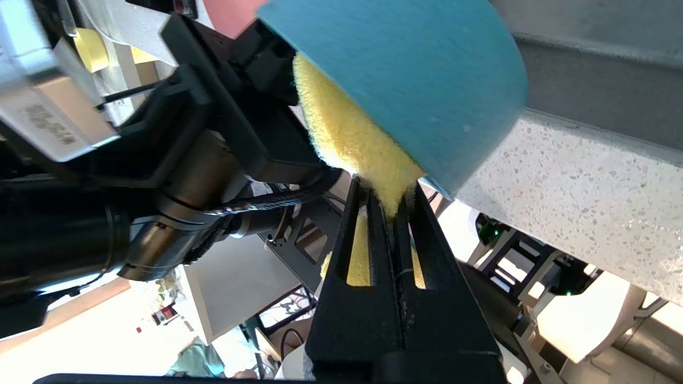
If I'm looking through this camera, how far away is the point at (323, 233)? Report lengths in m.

0.565m

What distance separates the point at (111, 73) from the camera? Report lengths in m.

1.041m

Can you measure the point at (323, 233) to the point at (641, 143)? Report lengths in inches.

16.1in

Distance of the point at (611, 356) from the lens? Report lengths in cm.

109.9cm

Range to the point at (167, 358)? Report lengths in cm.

334.7cm

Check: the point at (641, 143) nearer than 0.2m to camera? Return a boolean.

False

